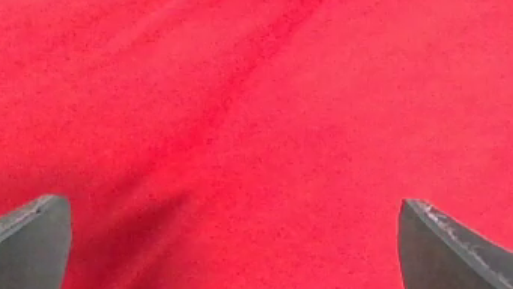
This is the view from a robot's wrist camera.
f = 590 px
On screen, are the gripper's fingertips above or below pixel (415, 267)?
above
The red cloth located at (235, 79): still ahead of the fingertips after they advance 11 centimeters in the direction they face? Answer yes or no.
yes
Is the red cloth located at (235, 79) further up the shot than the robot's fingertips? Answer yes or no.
yes
